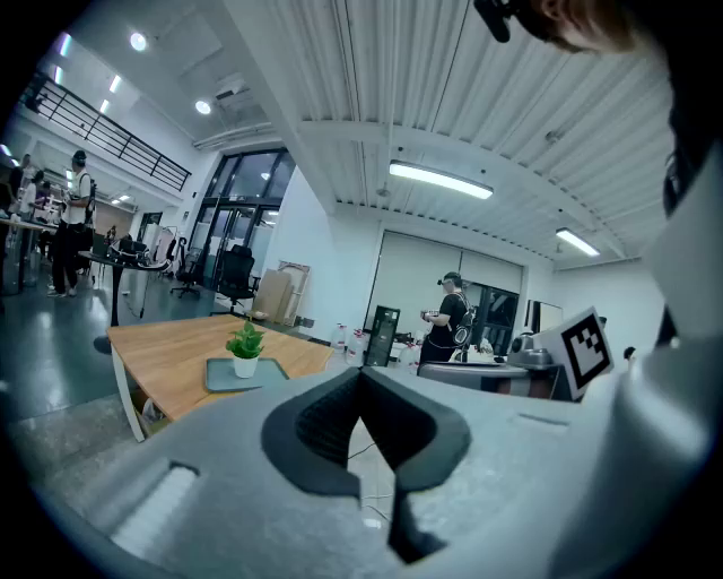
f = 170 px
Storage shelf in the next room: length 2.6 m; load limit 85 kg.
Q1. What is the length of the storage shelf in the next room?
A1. The storage shelf is 2.6 m long.

Q2. Camera distance of the potted plant seen at (243, 347)? No need to be exact. Say it as you would aloud.
A2. fifty-seven centimetres

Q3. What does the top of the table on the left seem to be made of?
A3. The table top seems to be made of wood.

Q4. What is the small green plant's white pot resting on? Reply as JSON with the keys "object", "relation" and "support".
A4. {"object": "white pot", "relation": "on", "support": "grey tray"}

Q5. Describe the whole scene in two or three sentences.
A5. This is a wide, fisheye view of a bright indoor workspace with a white ribbed ceiling, strip lights and a railed upper level. A gripper with dark jaws fills the bottom of the view, and behind it are a table, some chairs and other equipment. Several people are standing around the room.

